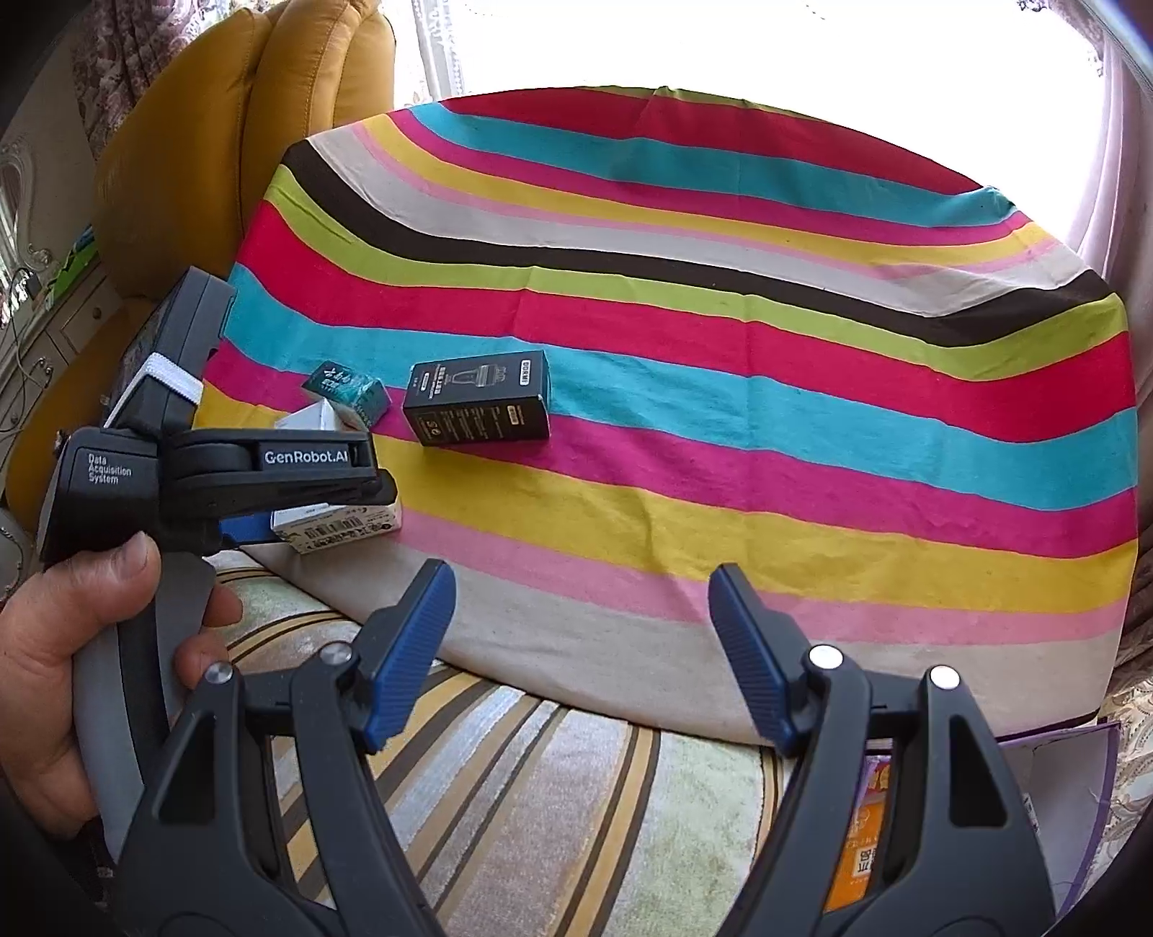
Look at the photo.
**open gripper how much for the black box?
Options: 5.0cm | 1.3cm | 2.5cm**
5.0cm

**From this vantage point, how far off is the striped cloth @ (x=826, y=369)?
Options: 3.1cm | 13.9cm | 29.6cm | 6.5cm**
29.6cm

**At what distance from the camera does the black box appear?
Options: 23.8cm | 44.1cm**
23.8cm

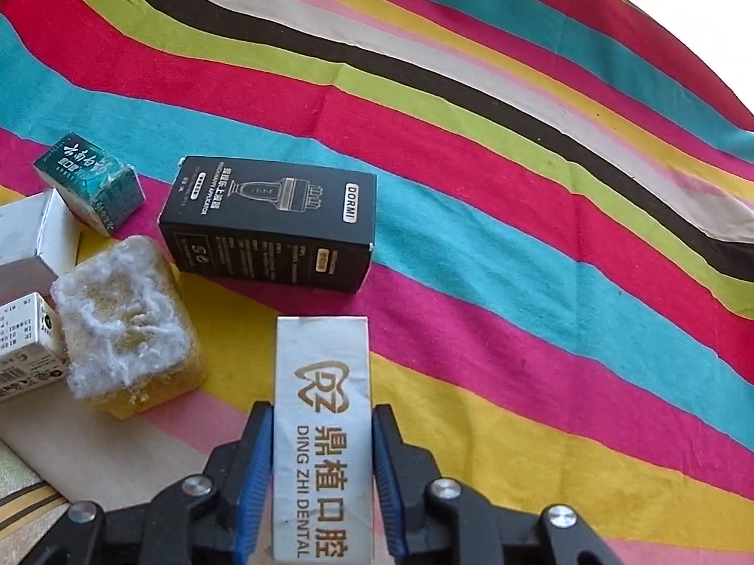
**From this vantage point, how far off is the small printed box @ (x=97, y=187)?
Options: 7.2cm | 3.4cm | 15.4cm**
15.4cm

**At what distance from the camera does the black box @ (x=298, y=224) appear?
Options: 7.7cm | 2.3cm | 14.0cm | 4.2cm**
14.0cm

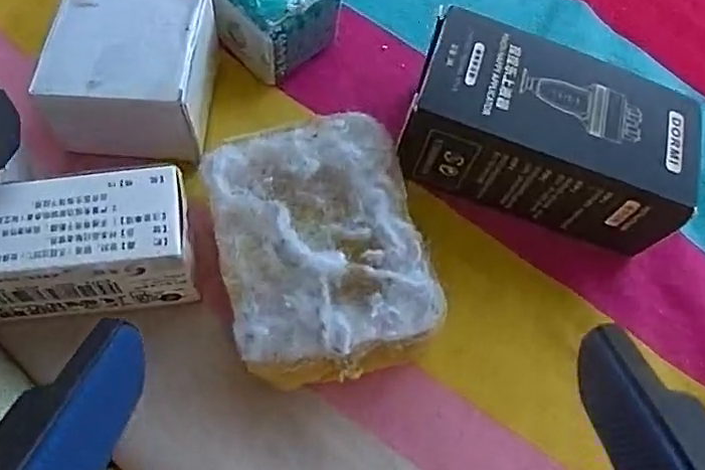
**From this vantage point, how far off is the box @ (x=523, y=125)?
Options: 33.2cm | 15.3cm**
15.3cm

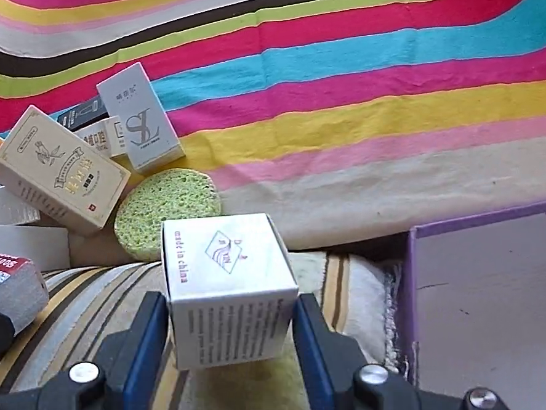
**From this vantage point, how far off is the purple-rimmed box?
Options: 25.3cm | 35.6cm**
25.3cm

